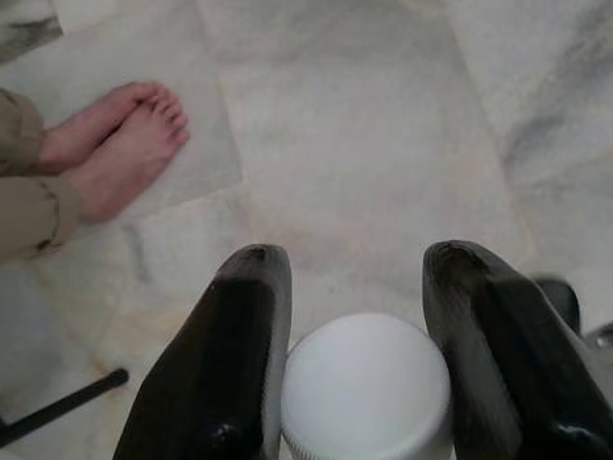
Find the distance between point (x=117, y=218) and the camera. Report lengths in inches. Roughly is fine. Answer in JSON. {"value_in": 32}
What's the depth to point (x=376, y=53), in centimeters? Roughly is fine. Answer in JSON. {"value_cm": 71}
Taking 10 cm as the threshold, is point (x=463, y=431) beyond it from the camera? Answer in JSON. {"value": false}
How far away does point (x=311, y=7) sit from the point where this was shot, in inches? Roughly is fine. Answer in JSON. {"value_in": 29}
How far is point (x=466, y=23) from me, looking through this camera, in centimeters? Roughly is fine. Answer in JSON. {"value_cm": 68}
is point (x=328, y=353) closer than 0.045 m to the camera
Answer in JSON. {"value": false}
